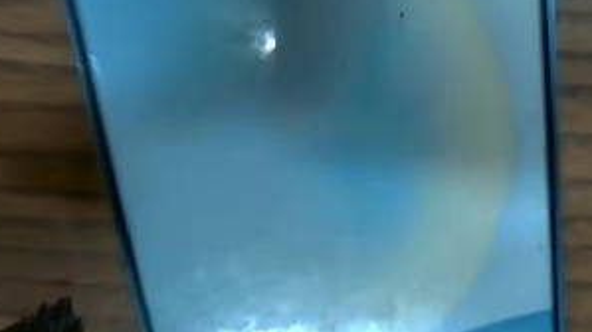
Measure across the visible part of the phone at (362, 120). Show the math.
Actual span ~ 8.1 cm
Opposite edges: (95, 128), (554, 115)
Span in pixels = sqrt((554 - 95)**2 + (128 - 115)**2) = 459 px
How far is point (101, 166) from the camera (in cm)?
11.4
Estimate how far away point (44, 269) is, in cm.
11.9
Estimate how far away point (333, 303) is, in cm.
11.9
